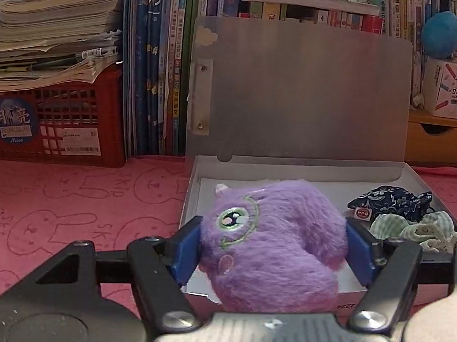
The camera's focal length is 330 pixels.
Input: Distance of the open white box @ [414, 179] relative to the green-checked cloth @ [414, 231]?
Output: About 18.0 cm apart.
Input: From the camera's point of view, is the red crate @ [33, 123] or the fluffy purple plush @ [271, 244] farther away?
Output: The red crate lies farther out.
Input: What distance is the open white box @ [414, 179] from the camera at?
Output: Roughly 42.2 cm from the viewpoint.
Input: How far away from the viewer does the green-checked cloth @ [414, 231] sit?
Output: It's roughly 26.0 cm from the lens.
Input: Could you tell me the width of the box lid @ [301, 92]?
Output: Something like 18.8 cm.
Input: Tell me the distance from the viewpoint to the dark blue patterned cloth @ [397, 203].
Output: Close to 34.4 cm.
